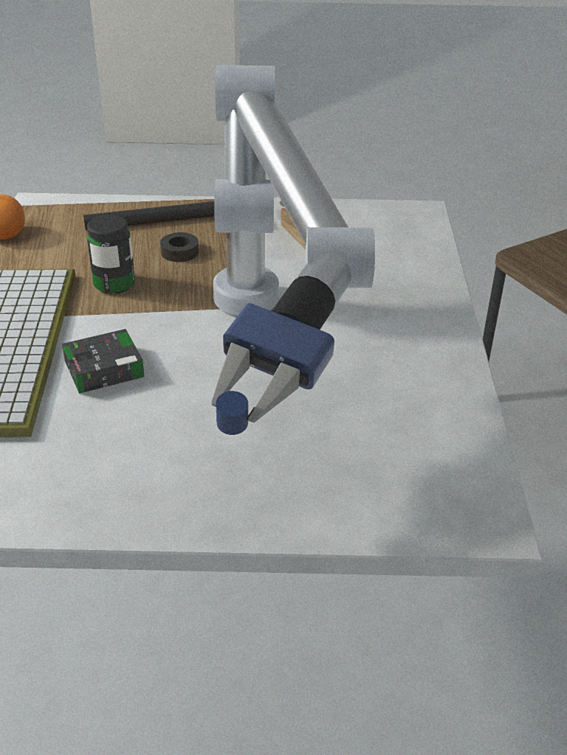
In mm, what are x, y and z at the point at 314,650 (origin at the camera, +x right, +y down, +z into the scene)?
(63, 559, 1842)

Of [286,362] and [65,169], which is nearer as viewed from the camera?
[286,362]

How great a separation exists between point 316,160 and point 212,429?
2802mm

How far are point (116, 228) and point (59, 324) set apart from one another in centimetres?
15.5

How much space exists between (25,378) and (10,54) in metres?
4.062

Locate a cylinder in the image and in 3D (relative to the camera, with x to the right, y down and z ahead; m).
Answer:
(232, 412), at (-0.050, 0.034, 0.884)

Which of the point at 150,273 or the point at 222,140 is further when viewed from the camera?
the point at 222,140

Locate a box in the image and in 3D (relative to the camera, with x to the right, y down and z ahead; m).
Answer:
[102, 360], at (-0.225, -0.021, 1.125)

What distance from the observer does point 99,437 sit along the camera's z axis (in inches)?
41.57

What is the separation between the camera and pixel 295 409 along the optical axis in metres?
1.101

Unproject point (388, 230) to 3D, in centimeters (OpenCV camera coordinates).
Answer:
(17.0, -23.8, 145.9)

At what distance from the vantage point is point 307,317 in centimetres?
96.1

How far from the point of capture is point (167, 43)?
3545 mm

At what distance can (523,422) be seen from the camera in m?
2.415

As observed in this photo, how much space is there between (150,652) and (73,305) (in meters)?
0.867

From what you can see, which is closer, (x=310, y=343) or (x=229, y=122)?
(x=310, y=343)

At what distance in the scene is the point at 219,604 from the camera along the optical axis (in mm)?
1930

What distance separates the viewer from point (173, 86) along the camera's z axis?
3652 millimetres

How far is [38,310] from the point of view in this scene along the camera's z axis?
4.041ft
